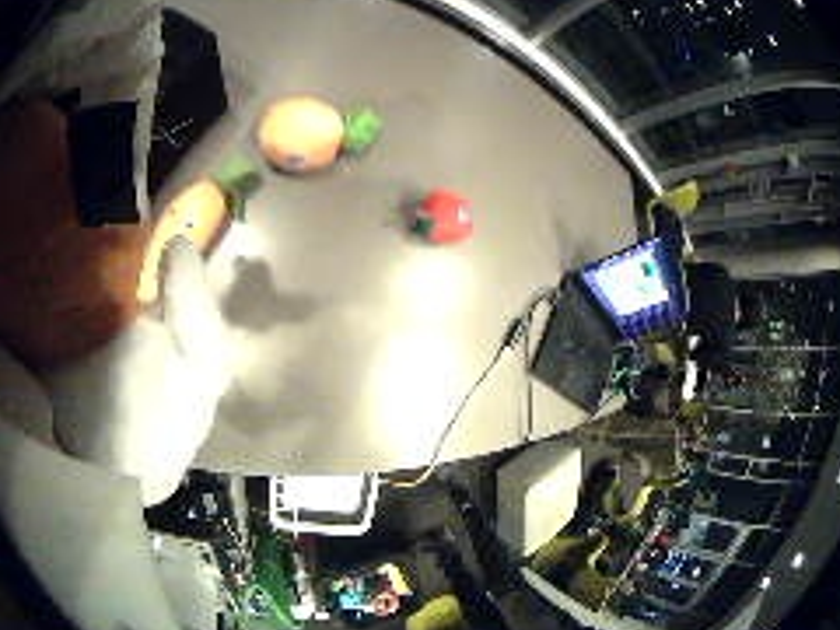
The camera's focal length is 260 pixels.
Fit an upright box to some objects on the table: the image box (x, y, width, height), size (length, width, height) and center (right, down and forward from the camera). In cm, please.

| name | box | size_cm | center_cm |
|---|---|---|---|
| red strawberry | [413, 189, 59, 56] | [7.6, 6.9, 7.1] | [2.5, -13.5, 36.7] |

